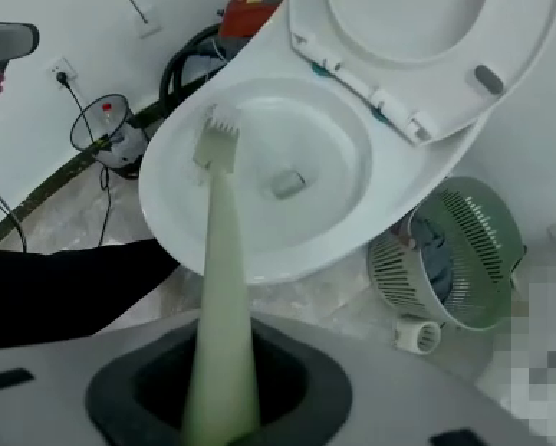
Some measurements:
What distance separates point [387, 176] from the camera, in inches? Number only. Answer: 12.4
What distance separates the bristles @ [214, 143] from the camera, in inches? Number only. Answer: 10.4
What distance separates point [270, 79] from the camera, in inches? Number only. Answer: 15.0
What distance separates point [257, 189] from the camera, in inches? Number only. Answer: 20.5
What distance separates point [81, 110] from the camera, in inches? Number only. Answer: 20.9
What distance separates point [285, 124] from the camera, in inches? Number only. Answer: 18.2
